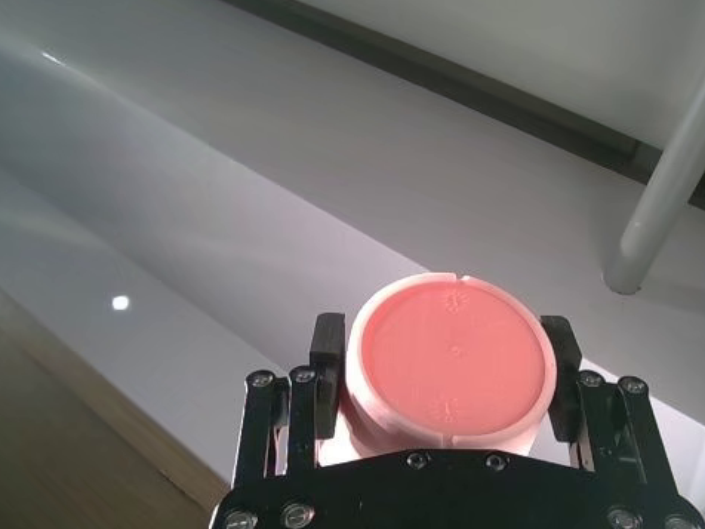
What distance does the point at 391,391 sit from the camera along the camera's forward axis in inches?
5.53

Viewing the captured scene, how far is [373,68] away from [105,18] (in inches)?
22.14

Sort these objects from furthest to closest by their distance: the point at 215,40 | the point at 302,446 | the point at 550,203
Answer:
1. the point at 215,40
2. the point at 550,203
3. the point at 302,446

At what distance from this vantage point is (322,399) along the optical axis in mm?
148

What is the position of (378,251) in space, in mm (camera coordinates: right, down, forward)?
(36, -18, 788)

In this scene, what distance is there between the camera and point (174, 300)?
140.3cm

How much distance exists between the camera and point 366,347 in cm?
15.0

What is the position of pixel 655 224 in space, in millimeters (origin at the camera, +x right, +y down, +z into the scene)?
(348, -46, 642)

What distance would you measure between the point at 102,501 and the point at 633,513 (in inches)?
51.79

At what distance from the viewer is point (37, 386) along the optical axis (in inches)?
54.25

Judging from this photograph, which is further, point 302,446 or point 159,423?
point 159,423

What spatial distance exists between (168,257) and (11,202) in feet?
2.149

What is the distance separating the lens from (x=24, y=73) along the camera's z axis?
120.2cm

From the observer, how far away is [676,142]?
1.921 ft

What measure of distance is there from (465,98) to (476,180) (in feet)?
0.765

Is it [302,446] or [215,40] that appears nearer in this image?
[302,446]

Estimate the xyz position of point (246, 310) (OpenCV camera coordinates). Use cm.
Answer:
(-21.1, 9.2, 119.6)

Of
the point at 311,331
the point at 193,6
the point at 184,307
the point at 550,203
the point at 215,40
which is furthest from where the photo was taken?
the point at 184,307

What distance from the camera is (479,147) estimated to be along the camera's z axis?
0.936 m

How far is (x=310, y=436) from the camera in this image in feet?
0.436

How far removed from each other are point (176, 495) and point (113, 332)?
1.331ft

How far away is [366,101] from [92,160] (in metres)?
0.611

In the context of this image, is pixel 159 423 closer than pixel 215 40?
No
